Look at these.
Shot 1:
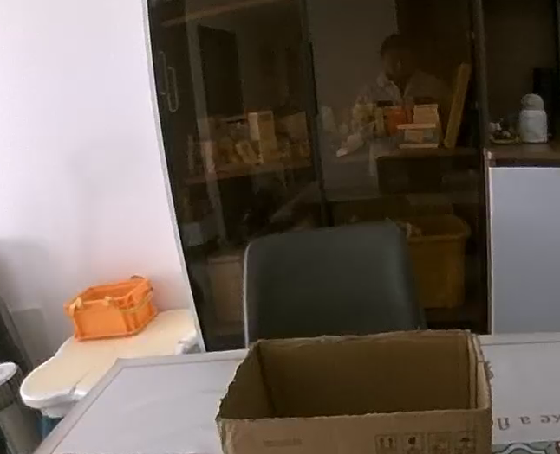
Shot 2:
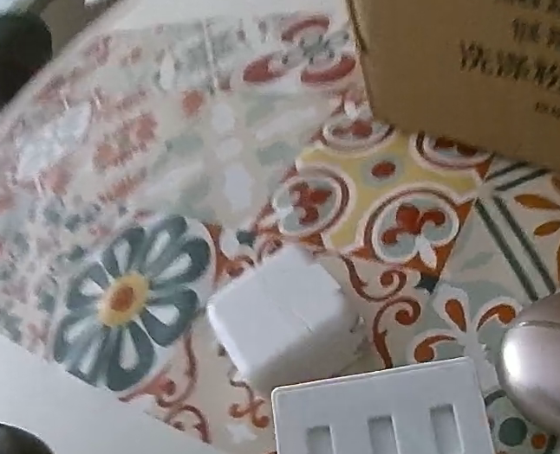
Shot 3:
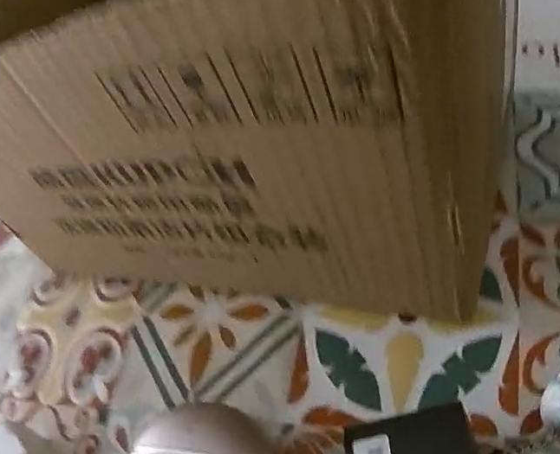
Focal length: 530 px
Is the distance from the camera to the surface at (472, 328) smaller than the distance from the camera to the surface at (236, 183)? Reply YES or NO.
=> NO
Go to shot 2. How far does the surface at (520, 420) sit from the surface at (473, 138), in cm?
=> They're about 13 centimetres apart.
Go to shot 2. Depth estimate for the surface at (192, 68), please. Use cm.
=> Depth: 38 centimetres.
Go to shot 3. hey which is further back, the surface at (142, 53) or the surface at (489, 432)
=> Farther: the surface at (489, 432)
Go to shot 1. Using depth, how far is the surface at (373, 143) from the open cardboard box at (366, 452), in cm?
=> It's about 111 centimetres.
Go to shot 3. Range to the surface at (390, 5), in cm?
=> Estimated at 10 centimetres.
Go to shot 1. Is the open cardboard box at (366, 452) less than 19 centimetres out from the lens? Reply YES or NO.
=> NO
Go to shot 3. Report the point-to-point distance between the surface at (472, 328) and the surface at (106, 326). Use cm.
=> It's about 18 centimetres.
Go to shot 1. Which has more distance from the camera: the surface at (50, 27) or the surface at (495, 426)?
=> I think the surface at (50, 27).
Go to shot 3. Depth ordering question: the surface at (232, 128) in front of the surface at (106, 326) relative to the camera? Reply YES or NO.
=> YES
